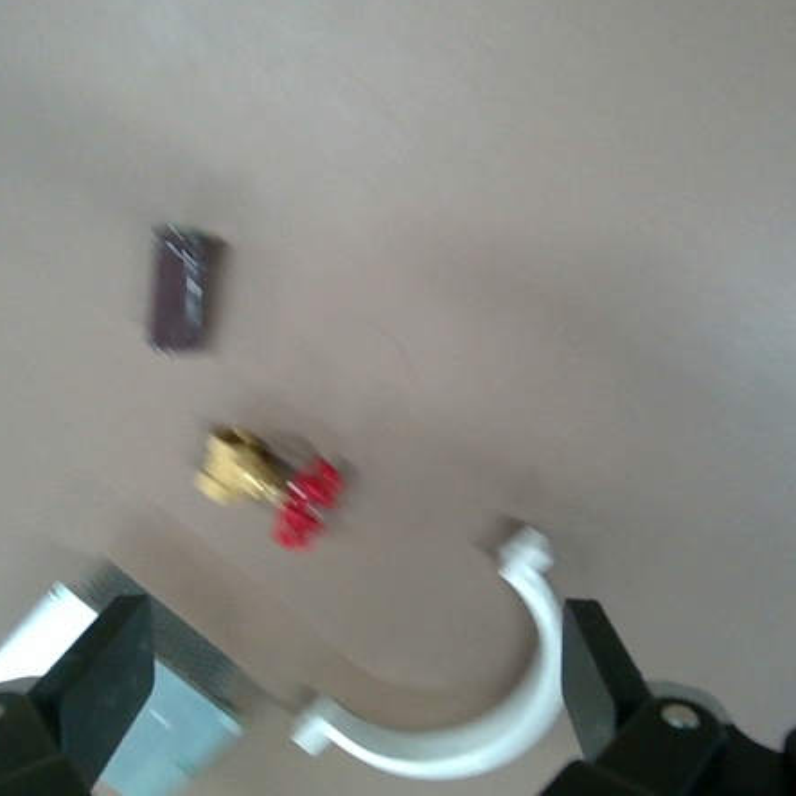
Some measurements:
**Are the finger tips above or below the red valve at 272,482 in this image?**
below

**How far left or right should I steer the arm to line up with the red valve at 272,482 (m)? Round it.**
left by 0.06

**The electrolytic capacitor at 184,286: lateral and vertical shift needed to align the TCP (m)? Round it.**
left by 0.10 and up by 0.09

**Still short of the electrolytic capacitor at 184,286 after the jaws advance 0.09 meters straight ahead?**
yes

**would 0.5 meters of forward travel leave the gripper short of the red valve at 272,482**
no

